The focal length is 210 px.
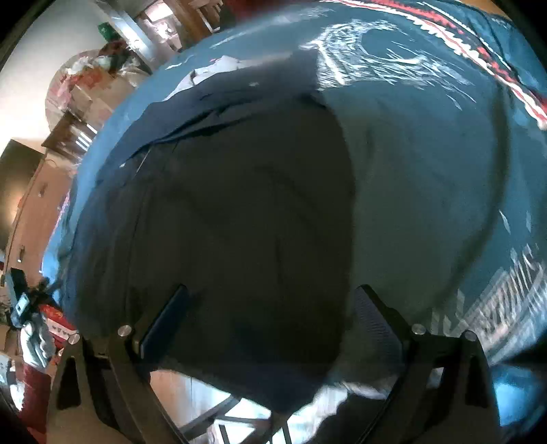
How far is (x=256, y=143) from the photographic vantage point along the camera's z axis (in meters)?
0.23

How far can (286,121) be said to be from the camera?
0.735 ft

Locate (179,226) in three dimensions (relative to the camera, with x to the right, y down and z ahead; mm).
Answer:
(-102, -2, 218)

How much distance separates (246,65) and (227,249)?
0.41m

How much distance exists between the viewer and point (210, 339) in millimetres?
154

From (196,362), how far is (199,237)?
0.396ft

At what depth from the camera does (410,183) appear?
14.4 cm

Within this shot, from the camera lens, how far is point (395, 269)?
0.12 metres

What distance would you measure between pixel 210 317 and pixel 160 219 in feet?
0.46

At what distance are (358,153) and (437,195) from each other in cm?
8.3

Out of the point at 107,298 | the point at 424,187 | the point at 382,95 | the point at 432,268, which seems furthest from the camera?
the point at 107,298

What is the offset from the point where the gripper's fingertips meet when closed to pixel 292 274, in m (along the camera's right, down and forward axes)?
(0.015, -0.002, 0.028)

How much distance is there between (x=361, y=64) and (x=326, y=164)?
0.694 ft

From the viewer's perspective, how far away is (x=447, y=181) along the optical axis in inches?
4.99

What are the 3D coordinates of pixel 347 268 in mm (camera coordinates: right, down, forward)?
(55, 29, 142)

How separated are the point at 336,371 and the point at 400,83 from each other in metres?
0.31

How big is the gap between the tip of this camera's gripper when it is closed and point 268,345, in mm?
51

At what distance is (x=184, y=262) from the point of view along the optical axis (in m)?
0.20

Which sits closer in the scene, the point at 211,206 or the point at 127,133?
the point at 211,206

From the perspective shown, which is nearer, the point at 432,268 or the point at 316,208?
the point at 432,268

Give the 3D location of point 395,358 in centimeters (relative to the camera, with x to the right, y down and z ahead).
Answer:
(4.8, 5.0, 5.9)

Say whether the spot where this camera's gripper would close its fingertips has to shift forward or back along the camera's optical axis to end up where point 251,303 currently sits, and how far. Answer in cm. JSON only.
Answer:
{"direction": "forward", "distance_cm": 2.9}

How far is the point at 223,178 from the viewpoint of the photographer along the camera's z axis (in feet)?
0.73

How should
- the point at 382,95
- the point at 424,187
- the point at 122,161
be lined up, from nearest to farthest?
the point at 424,187
the point at 382,95
the point at 122,161

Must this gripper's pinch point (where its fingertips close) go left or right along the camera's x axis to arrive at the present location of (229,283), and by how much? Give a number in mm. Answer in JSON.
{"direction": "left", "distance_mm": 37}

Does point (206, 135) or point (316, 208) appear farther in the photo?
point (206, 135)

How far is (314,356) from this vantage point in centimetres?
12.3
